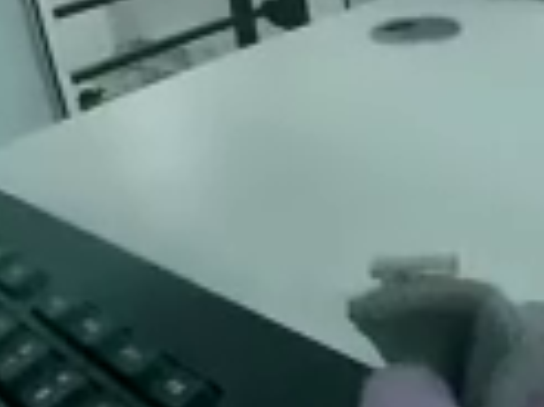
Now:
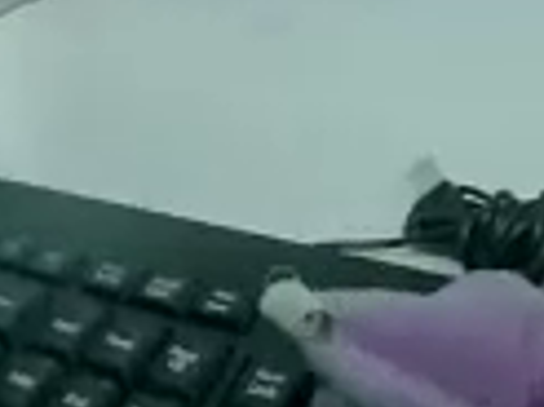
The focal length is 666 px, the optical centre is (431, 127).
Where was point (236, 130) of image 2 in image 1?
out of view
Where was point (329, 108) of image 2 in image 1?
out of view
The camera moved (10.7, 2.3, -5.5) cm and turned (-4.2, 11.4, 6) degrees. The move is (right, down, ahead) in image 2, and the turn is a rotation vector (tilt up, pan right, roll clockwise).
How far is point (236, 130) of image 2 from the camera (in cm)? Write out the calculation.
Same point in image 1: out of view, so can't triangulate
Depth by eye ≈ 29.8 cm
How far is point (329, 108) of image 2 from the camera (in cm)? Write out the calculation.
Same point in image 1: out of view, so can't triangulate
Depth by eye ≈ 31.1 cm
